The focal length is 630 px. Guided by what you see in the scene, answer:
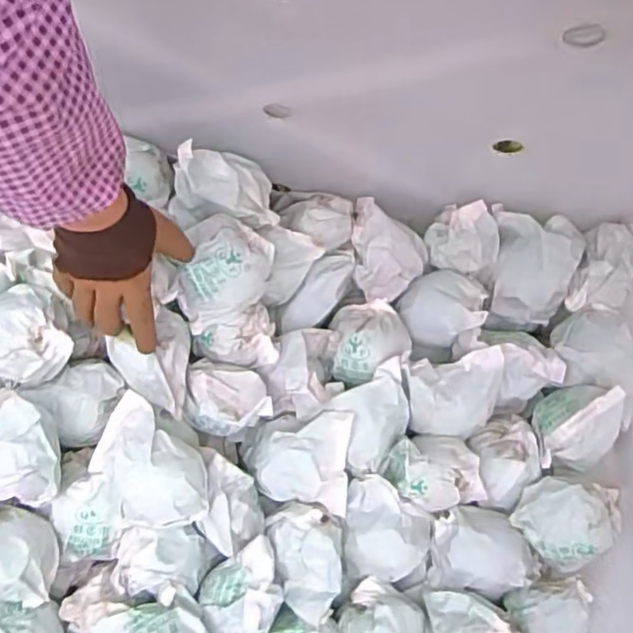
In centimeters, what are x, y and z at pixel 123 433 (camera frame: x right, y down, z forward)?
(-19.1, 11.6, 62.6)

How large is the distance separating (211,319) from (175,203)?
0.14 meters

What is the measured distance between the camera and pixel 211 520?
2.132 feet

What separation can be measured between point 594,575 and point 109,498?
20.83 inches

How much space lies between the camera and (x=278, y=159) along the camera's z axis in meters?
0.70

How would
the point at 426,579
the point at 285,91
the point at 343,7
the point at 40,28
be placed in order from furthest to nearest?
1. the point at 426,579
2. the point at 285,91
3. the point at 343,7
4. the point at 40,28

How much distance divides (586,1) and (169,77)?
320mm

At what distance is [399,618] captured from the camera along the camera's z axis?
64.0cm

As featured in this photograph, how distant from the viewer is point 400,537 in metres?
0.66

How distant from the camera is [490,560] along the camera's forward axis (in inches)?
26.21

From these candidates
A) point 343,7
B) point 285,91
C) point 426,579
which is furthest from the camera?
point 426,579

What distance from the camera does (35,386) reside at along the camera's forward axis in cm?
65.5

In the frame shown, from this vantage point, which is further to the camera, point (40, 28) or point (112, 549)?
point (112, 549)

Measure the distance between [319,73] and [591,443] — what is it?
1.564ft

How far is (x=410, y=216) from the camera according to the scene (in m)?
0.80

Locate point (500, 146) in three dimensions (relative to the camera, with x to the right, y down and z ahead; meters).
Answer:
(0.180, -0.166, 0.618)

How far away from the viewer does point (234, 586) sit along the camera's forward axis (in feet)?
2.09

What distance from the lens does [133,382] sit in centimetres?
67.8

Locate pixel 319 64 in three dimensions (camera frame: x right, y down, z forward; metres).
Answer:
(0.003, -0.214, 0.537)

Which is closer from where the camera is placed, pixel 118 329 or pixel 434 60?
pixel 434 60

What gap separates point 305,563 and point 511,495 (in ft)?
0.79

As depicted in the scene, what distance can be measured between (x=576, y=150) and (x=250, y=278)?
344mm

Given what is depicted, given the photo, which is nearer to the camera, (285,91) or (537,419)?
(285,91)
